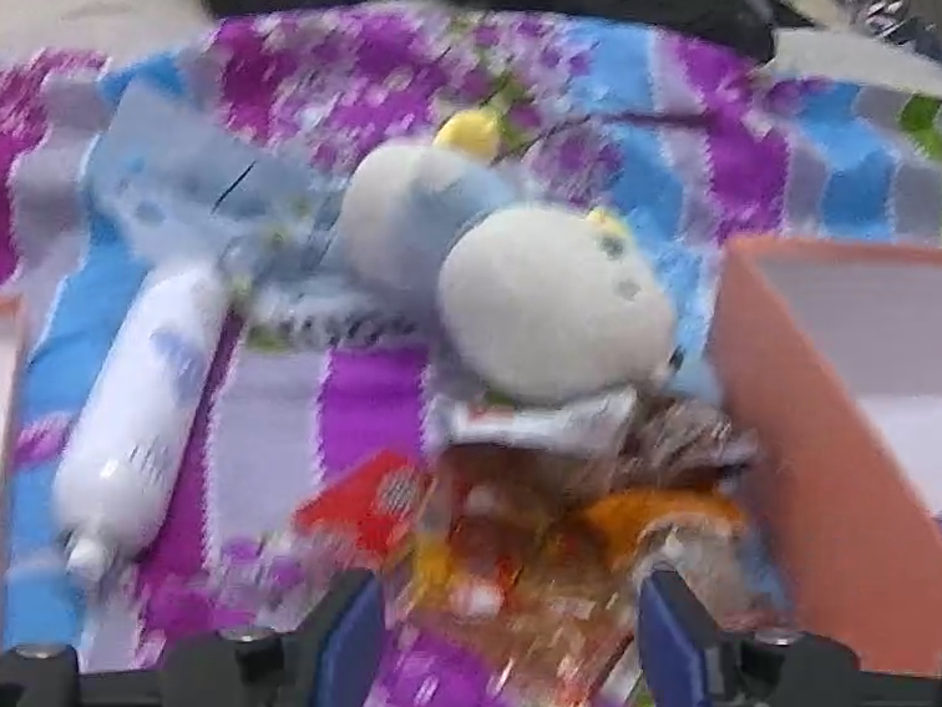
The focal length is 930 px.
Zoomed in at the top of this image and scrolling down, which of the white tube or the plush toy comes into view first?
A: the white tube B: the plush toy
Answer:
B
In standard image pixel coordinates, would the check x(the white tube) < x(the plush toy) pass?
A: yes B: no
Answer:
A
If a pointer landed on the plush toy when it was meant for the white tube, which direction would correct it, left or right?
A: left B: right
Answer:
A
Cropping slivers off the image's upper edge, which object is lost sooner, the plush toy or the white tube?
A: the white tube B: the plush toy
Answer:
B
